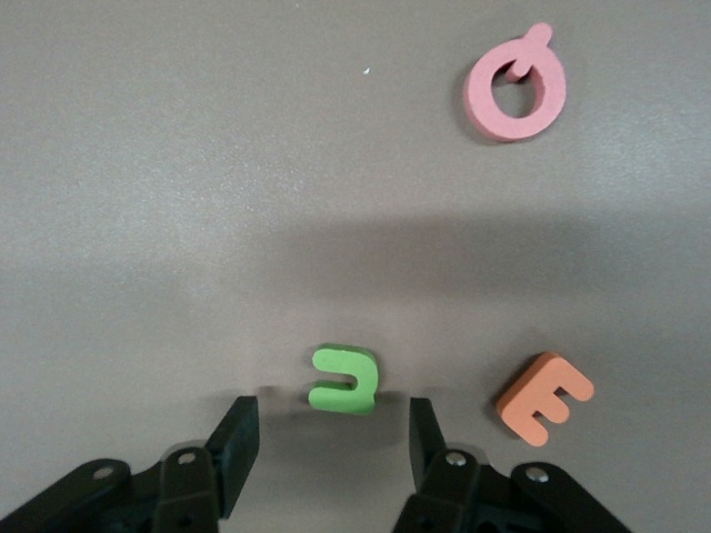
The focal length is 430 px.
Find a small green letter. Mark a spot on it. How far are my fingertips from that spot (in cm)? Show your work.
Where the fingertips would meet: pixel (332, 433), depth ≈ 16.4 cm
Small green letter: pixel (334, 396), depth ≈ 15.7 cm
Ahead = object depth - fingertip depth = 15.7 - 16.4 = -0.7 cm
Right of the fingertips ≈ 0.2 cm
Down from the fingertips ≈ -1.6 cm
Straight-line distance = sqrt(ahead^2 + right^2 + down^2) = sqrt((-0.7)^2 + 0.2^2 + (-1.6)^2) = 1.8 cm
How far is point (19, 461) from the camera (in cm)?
17.0
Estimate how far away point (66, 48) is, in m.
0.152
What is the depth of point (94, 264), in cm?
16.1
